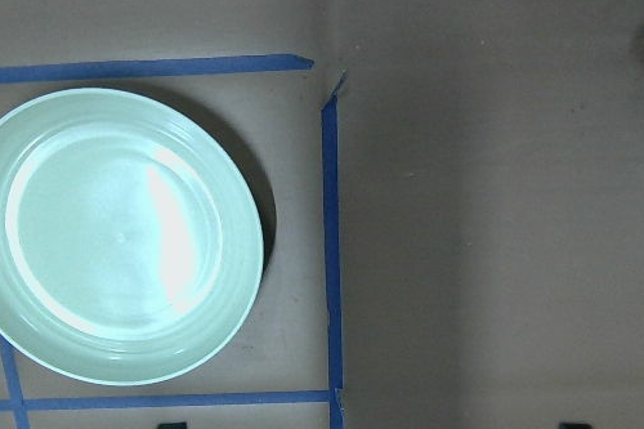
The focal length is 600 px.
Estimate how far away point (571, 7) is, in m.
0.33
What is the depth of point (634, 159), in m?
0.36
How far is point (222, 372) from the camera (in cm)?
39.7
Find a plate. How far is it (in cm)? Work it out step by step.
Position in the image: (110, 240)
Endpoints: (108, 89), (108, 384)
Size in the image = 384 − 89 = 295 px
Real size ≈ 18.5 cm
Distance = focal length × real size / size in the image = 600 × 18.5 / 295 = 37.6 cm
